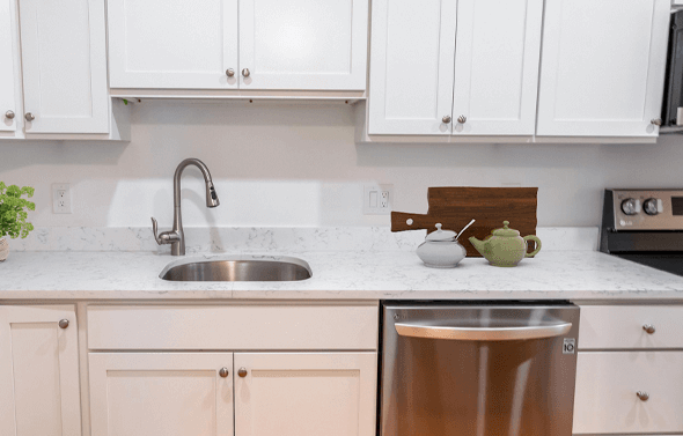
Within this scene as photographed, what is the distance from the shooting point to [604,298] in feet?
5.52

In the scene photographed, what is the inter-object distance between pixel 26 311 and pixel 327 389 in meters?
0.97

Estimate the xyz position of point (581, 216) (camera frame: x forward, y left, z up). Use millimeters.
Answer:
(2326, -1013, 5)

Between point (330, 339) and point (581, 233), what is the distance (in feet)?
4.34

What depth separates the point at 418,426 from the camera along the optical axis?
1.60m

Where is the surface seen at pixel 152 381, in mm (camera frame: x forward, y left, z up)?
(1486, 596, -512)

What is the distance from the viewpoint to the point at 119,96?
67.2 inches

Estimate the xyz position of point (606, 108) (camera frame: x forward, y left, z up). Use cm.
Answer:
(196, -93, 40)

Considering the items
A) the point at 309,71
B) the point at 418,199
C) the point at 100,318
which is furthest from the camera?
the point at 418,199

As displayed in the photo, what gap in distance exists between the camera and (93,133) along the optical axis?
66.4 inches

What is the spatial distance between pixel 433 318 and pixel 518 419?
1.38 feet

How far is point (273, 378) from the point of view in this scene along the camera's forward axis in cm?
155

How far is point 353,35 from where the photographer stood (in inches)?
69.8

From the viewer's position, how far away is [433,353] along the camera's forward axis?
157cm

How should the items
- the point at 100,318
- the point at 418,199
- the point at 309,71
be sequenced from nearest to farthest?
1. the point at 100,318
2. the point at 309,71
3. the point at 418,199

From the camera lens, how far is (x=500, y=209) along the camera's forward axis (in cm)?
224

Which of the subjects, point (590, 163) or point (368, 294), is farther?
point (590, 163)

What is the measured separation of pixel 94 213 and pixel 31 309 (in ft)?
2.21

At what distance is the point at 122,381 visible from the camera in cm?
147

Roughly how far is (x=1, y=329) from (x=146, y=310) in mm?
445

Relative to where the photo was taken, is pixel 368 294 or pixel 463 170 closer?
pixel 368 294

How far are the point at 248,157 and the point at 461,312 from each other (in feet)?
3.47
